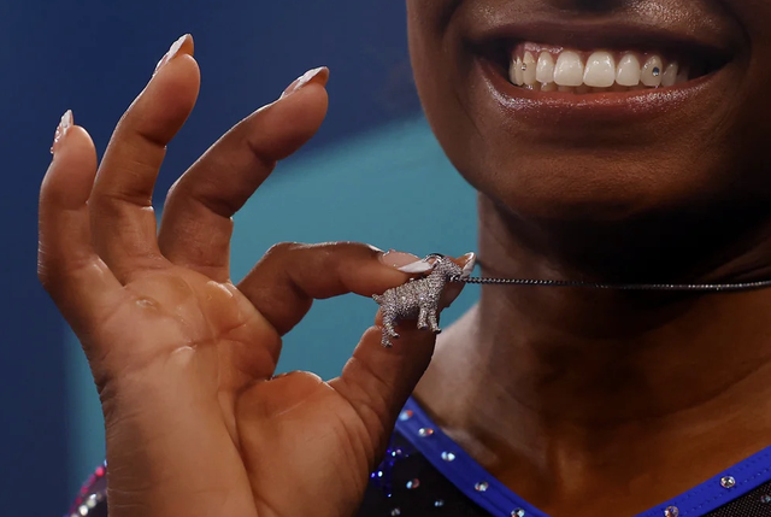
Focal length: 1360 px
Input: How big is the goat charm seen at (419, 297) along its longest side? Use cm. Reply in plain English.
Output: Around 3.0 cm long.
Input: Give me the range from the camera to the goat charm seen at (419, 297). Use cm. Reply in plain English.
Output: Somewhere near 33.2 cm.
